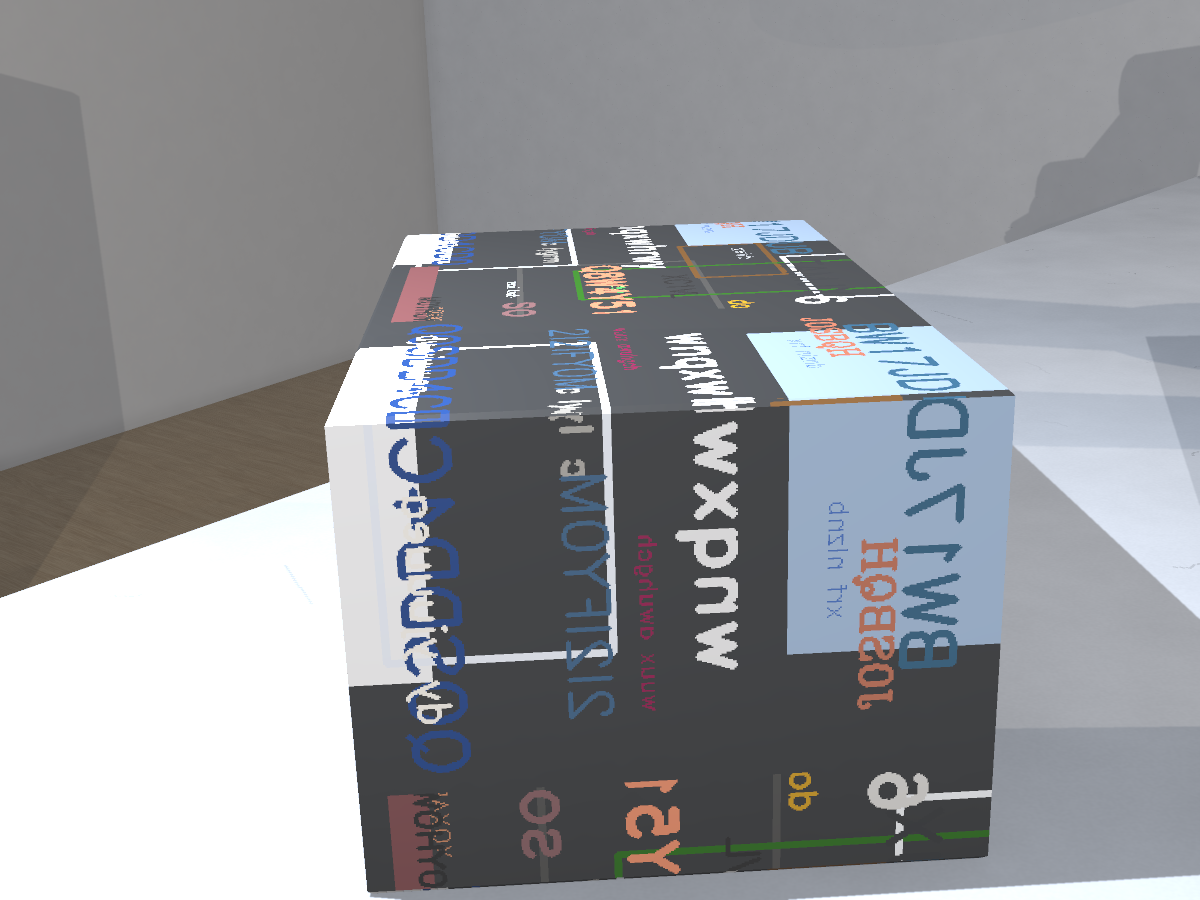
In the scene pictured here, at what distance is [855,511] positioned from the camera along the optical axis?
20.3cm

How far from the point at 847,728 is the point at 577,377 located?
0.065 meters

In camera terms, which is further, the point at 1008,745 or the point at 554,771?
the point at 1008,745

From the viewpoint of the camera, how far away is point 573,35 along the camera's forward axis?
3997 millimetres

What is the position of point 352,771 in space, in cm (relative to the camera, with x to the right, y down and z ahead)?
(-4.3, 5.6, 25.2)

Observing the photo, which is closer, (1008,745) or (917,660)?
(917,660)

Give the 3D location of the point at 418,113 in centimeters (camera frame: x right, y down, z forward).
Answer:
(-53.6, -99.4, 430.9)

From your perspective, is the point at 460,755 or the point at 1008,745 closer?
the point at 460,755

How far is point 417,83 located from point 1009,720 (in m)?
4.222

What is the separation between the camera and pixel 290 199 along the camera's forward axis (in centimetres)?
393.9

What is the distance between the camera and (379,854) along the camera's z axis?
215mm

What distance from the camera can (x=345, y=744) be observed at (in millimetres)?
261

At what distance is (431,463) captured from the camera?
7.76 inches

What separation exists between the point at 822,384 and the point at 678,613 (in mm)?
38

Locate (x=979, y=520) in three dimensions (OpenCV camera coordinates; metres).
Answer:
(0.053, 0.010, 0.204)

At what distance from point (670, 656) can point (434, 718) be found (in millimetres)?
35

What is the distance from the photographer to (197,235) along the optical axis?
3695 millimetres

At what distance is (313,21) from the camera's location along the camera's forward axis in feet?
12.835

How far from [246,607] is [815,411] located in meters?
0.168

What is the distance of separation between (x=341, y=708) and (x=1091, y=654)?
0.146 metres

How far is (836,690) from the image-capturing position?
211 mm
